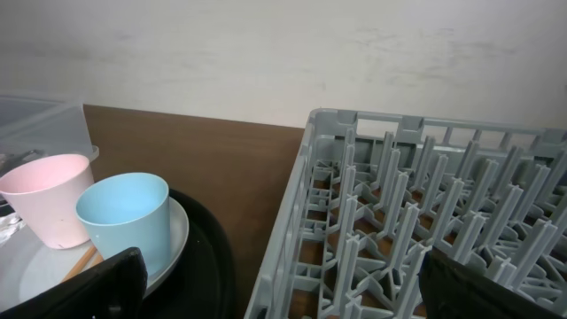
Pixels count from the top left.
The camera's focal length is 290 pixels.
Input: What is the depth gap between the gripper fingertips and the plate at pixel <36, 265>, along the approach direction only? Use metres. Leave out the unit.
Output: 0.148
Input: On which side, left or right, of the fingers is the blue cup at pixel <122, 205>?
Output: left
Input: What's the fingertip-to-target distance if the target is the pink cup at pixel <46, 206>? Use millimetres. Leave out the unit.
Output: 286
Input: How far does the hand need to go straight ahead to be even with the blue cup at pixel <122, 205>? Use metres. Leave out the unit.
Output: 0.170
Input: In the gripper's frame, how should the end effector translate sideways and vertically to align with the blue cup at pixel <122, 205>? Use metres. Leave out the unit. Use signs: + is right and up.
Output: [-0.161, -0.091]
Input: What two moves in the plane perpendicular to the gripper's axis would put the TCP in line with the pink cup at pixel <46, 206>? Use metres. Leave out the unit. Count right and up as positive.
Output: [-0.225, -0.084]
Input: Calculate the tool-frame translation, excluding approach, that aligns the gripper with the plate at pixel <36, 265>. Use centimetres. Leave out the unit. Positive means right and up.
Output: [-25.3, -15.1]
